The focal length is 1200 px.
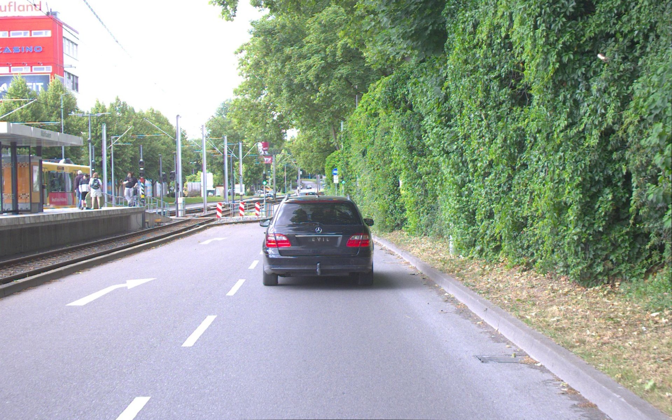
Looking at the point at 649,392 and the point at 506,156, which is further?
the point at 506,156

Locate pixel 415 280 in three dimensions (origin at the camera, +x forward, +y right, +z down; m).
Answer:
(20.65, 1.40, 1.28)

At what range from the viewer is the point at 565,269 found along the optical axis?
16252mm

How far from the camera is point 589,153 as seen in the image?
576 inches

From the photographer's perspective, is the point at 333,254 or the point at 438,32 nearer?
the point at 333,254

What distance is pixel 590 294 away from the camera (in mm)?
14870

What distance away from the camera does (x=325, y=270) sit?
59.5 feet

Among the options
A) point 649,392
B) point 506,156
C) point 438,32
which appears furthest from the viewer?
point 438,32

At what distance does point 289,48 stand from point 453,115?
33.3 meters

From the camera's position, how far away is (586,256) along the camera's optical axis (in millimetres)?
15167

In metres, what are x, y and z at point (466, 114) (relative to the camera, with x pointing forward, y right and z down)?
(21.83, 2.42, -1.65)

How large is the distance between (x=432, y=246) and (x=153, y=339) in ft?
56.6

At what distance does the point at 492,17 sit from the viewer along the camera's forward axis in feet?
54.2

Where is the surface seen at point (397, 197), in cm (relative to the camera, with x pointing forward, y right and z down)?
(3943, 209, -28)

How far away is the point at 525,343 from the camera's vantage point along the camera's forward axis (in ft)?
39.1

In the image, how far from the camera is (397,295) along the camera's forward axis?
18.0 m

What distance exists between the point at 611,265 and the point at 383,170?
88.6 ft

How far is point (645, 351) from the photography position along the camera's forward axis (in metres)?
10.1

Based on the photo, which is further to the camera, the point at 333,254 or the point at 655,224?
the point at 333,254

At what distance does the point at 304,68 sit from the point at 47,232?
20.7 metres

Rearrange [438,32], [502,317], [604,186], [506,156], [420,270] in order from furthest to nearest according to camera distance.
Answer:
[420,270] → [438,32] → [506,156] → [604,186] → [502,317]

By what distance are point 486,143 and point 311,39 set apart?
125 ft

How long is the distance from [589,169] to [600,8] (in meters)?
2.13
